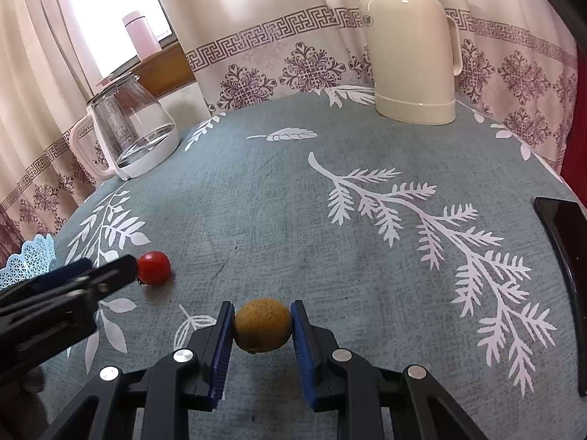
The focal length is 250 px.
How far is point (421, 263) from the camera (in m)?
0.13
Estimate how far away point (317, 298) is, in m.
0.14
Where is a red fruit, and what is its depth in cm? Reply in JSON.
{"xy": [155, 268], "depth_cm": 18.7}
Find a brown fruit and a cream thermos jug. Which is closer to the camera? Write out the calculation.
Brown fruit: pixel (263, 324), depth: about 10.4 cm
Cream thermos jug: pixel (423, 67), depth: about 19.5 cm
Compare the depths: 10.4 < 19.5
Closer: brown fruit
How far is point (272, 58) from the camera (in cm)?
43.4
